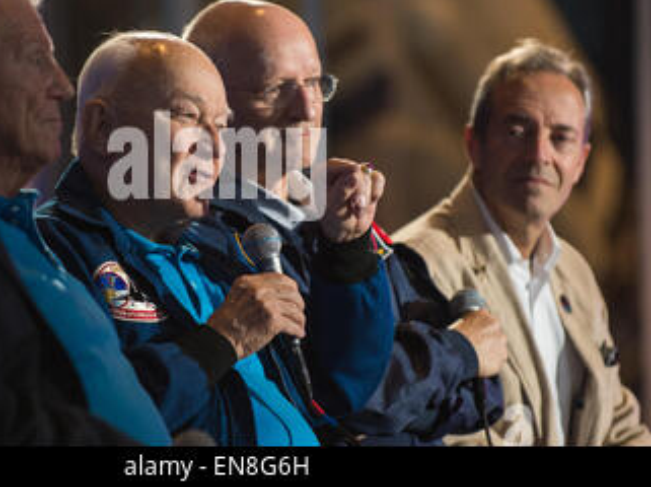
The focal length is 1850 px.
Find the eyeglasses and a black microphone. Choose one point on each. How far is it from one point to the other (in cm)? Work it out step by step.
Eyeglasses: pixel (293, 86), depth ~ 315.6 cm
Black microphone: pixel (270, 262), depth ~ 296.0 cm
Gap in the image plane ~ 29.6 cm
Depth gap = 315.6 - 296.0 = 19.6 cm
Total distance = sqrt(gap in the image plane**2 + depth gap**2) = sqrt(29.6**2 + 19.6**2) = 35.5 cm
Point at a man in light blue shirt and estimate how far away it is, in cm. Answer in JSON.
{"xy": [1, 175], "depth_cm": 254.7}
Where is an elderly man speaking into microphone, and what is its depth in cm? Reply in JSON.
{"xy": [165, 272], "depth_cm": 286.5}
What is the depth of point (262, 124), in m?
3.14
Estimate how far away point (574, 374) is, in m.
3.67
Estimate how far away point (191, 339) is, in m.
2.75
